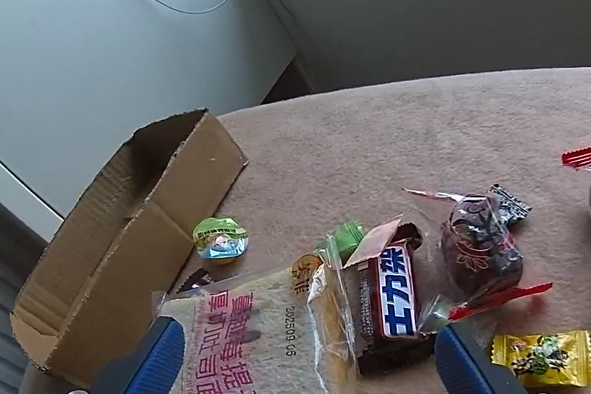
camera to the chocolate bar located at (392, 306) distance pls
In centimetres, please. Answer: 16.6 cm
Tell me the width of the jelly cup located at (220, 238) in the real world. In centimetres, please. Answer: 4.0 cm
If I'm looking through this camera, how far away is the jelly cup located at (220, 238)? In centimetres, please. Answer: 26.2 cm
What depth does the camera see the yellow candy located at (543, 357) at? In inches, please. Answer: 4.9 in
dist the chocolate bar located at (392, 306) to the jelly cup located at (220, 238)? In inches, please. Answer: 5.6 in
